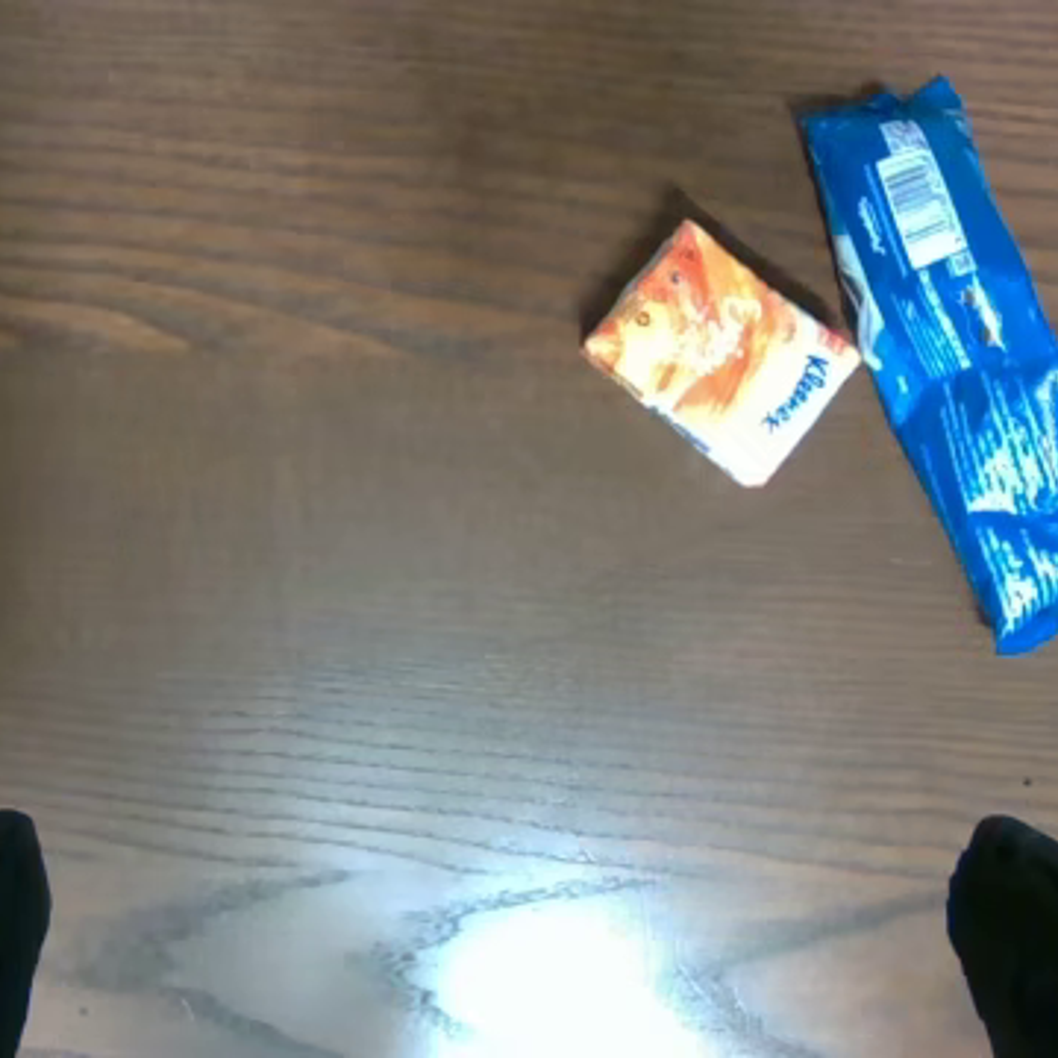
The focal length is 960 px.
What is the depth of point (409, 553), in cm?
33.1
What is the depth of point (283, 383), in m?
0.330
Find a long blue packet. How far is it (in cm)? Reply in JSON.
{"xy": [971, 368], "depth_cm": 30.1}
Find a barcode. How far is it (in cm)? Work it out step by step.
Pixel: (906, 171)
Edges: (902, 154), (940, 259)
Span in pixels = √((940 − 902)² + (259 − 154)²) = 112 px
True span ≈ 3.5 cm
Depth = focal length × true span / span in pixels = 960 × 3.5 / 112 = 30.0 cm
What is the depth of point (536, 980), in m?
0.335
